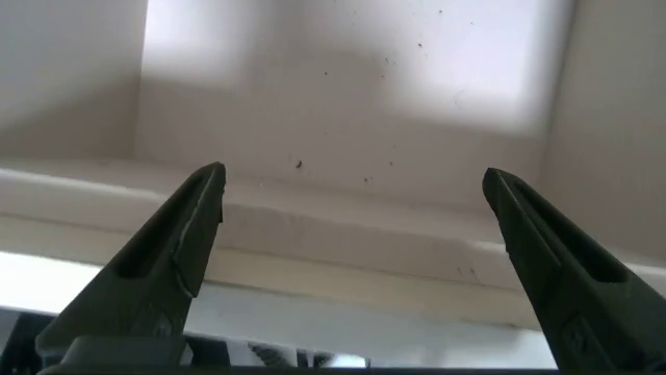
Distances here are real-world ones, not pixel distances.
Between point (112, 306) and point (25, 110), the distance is 17.9 centimeters.
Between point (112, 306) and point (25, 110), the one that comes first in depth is point (112, 306).
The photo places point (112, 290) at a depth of 7.7 centimeters.
